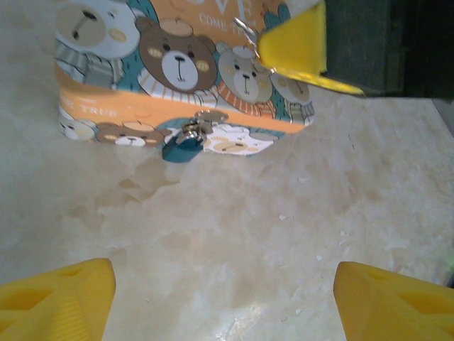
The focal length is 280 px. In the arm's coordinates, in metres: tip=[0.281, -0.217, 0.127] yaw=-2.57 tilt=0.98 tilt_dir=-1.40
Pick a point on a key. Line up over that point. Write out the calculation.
Key: at (245, 30)
Spot straight below the gripper: (137, 284)
Gap right in the image ≈ 0.036 m
Gap up in the image ≈ 0.173 m
Image right, in the arm's axes = (cos(yaw), sin(yaw)) = (cos(-2.57), sin(-2.57)) = (-0.841, -0.541)
Image up, in the arm's axes = (-sin(yaw), cos(yaw)) = (0.541, -0.841)
Move = gap right * image right + gap up * image up = 0.036 * (-0.841, -0.541) + 0.173 * (0.541, -0.841) = (0.063, -0.165) m
Target = tip + move = (0.281, -0.217) + (0.063, -0.165) = (0.344, -0.382) m
Length of the move = sqrt(0.063^2 + (-0.165)^2) = 0.177 m
Lined up before moving (within 0.02 m)? 0.177 >= 0.02, so no
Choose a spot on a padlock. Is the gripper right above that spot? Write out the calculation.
Padlock: at (184, 146)
Spot straight below the gripper: (137, 284)
Gap right in the image ≈ 0.015 m
Gap up in the image ≈ 0.093 m
Image right, in the arm's axes = (cos(yaw), sin(yaw)) = (cos(-2.57), sin(-2.57)) = (-0.841, -0.541)
Image up, in the arm's axes = (-sin(yaw), cos(yaw)) = (0.541, -0.841)
Move = gap right * image right + gap up * image up = 0.015 * (-0.841, -0.541) + 0.093 * (0.541, -0.841) = (0.038, -0.086) m
Target = tip + move = (0.281, -0.217) + (0.038, -0.086) = (0.319, -0.303) m
Length of the move = sqrt(0.038^2 + (-0.086)^2) = 0.094 m
Lined up (within 0.02 m)? 0.094 >= 0.02, so no
